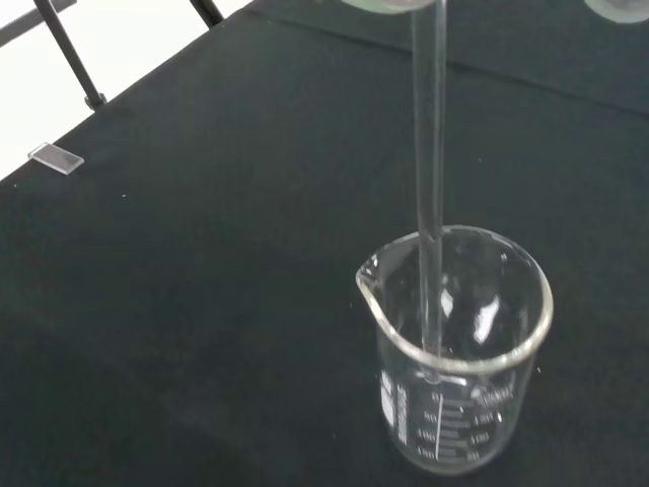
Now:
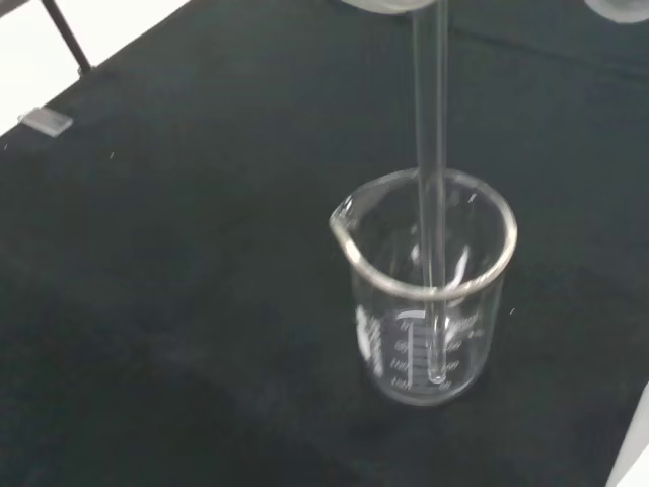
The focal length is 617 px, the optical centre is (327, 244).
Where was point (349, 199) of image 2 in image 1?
[374, 257]
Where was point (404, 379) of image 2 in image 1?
[431, 450]
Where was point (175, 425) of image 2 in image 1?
out of view
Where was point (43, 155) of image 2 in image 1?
[52, 196]
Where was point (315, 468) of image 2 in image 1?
out of view
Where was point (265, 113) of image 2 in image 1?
[279, 154]
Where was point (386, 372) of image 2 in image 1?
[412, 441]
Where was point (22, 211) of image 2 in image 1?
[30, 254]
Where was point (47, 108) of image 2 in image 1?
[58, 144]
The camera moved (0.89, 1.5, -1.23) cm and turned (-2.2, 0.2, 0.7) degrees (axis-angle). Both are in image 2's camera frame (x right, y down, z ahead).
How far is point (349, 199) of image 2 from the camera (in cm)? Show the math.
In image 1: (374, 257)
Lens distortion: small
With the camera's turn undone = (374, 257) rotated by (2.2, -0.2, -0.7) degrees = (372, 233)
Shift in y = 233 - 199 = 34 px
Pixels from centre = 233 - 244 = -11 px
Depth = (focal length × move down - pixels from centre × move ahead) / shift = (617 × 1.5 - (-11) × (-1.23)) / 34 = (925.5 - 13.53) / 34 = 911.97 / 34 = 26.8 cm
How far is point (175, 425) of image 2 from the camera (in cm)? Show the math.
In image 1: out of view, so can't triangulate
Depth ≈ 30.2 cm
